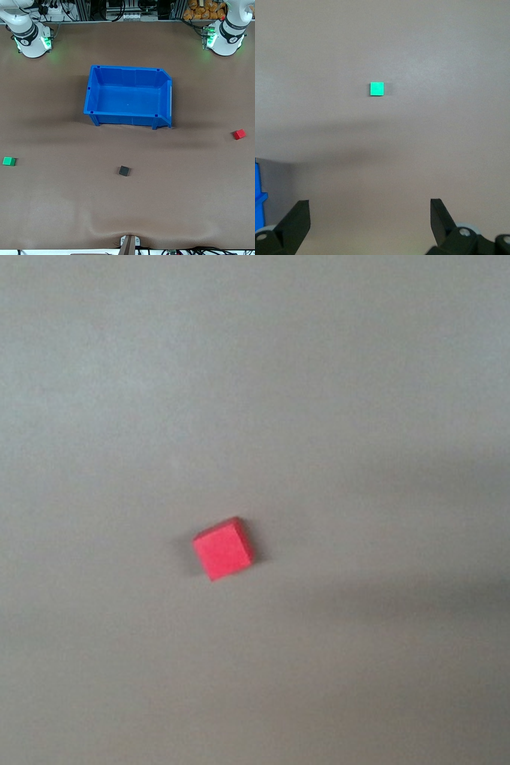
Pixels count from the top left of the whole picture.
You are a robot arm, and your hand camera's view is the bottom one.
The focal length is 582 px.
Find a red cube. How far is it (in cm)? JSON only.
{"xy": [224, 547], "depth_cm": 43.4}
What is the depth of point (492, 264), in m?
0.40
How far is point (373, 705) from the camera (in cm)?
50.0
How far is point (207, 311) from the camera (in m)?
0.42
